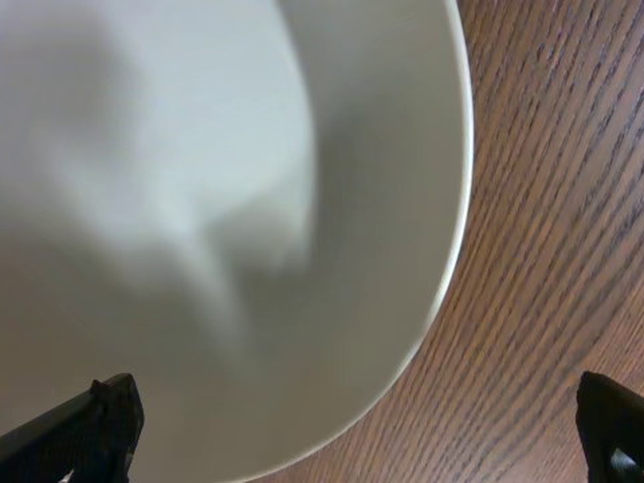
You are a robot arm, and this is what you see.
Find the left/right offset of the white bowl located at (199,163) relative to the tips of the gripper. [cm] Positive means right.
-5.2
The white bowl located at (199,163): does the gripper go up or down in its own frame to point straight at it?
up
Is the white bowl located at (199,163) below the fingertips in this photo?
no
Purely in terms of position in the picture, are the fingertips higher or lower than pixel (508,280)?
lower
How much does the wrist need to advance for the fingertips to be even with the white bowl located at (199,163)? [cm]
7.4
